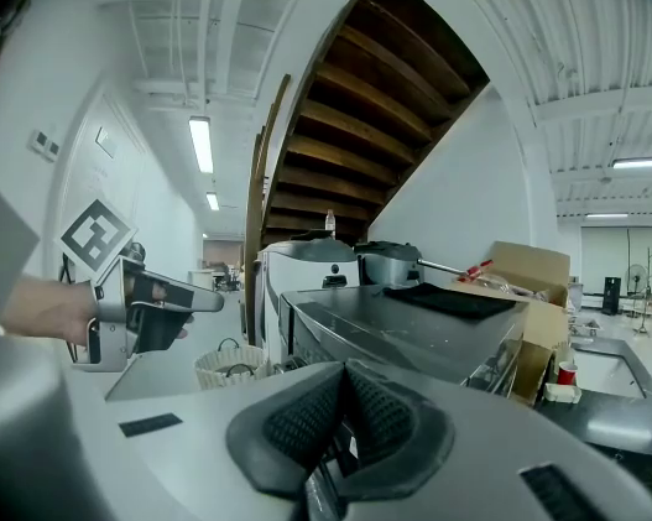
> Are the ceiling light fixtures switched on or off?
The ceiling light fixtures are switched on.
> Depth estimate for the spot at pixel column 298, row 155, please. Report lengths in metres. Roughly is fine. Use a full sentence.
The range from the camera to the spot at pixel column 298, row 155 is 1.34m.
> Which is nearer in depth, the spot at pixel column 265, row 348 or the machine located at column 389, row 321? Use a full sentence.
Of the machine located at column 389, row 321 and the spot at pixel column 265, row 348, the one nearer the lens is the machine located at column 389, row 321.
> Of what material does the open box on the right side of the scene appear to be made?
Brown cardboard
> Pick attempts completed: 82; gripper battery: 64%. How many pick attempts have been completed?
82 pick attempts
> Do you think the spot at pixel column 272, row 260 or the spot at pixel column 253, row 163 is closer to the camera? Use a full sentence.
Depth-wise, of the spot at pixel column 272, row 260 and the spot at pixel column 253, row 163, the nearer is the spot at pixel column 272, row 260.
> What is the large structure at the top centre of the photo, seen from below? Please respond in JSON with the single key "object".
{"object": "staircase"}
